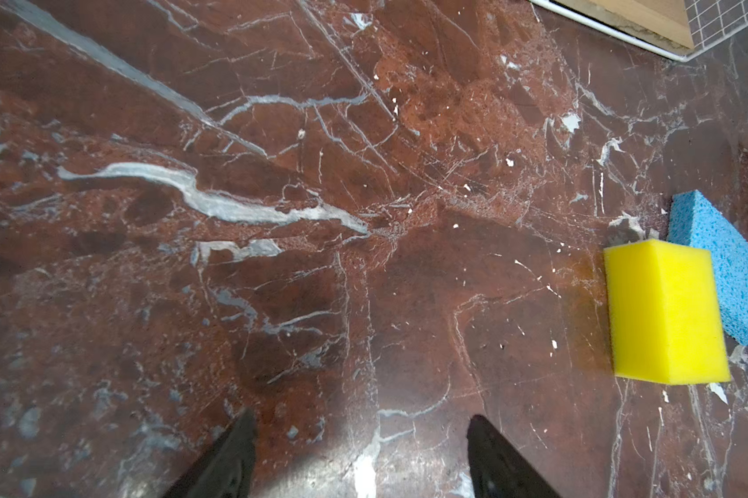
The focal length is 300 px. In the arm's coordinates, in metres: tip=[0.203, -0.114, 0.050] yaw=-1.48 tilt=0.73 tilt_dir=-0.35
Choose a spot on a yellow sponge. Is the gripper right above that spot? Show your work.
Yellow sponge: pixel (667, 337)
Going straight down, the gripper lands at: (321, 400)
Offset right in the image ≈ 0.211 m
Offset up in the image ≈ 0.023 m
Image right, in the arm's axes = (cos(yaw), sin(yaw)) = (cos(-1.48), sin(-1.48)) = (0.091, -0.996)
Image up, in the arm's axes = (-sin(yaw), cos(yaw)) = (0.996, 0.091)
Move = offset right * image right + offset up * image up = 0.211 * (0.091, -0.996) + 0.023 * (0.996, 0.091) = (0.042, -0.208) m
Target = tip + move = (0.203, -0.114) + (0.042, -0.208) = (0.245, -0.322) m
Distance to move = sqrt(0.042^2 + (-0.208)^2) = 0.212 m
Lined up (within 0.02 m)? 0.212 >= 0.02, so no
